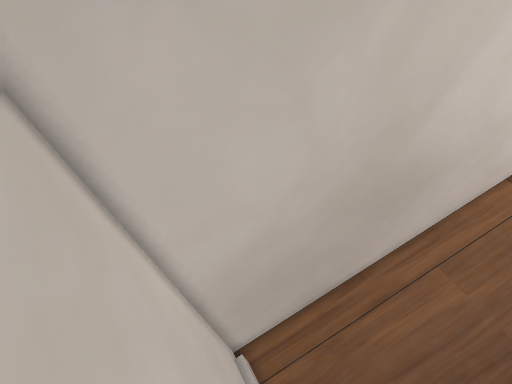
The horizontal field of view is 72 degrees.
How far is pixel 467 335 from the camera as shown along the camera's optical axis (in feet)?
3.657

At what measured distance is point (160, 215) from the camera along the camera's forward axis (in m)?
0.583

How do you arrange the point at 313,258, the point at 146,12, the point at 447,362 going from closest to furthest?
the point at 146,12 → the point at 313,258 → the point at 447,362

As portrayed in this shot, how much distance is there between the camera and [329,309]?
1.234 meters

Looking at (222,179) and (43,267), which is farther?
(222,179)

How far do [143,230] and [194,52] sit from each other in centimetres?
30.5

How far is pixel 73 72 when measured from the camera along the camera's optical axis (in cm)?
37.5

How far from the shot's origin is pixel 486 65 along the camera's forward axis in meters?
0.779

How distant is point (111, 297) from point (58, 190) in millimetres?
121

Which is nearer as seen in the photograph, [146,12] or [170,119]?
[146,12]

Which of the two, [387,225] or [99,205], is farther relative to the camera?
[387,225]

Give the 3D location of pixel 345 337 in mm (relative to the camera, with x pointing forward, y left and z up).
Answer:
(1170, -297, -483)

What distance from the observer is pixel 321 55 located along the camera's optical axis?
1.730ft

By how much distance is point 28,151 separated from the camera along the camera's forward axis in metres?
0.333

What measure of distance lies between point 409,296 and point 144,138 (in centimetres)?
109.6

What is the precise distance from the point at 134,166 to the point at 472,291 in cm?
120.0

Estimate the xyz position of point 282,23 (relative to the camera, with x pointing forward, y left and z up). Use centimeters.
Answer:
(45.9, -3.5, 22.0)

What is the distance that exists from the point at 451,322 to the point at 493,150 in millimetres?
577

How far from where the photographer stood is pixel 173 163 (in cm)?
52.4

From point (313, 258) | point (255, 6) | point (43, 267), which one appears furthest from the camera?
point (313, 258)

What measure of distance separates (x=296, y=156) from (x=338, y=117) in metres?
0.104

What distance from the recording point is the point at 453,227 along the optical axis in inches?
52.84

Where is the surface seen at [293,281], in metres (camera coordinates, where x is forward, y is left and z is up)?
(1.047, -0.112, -0.266)
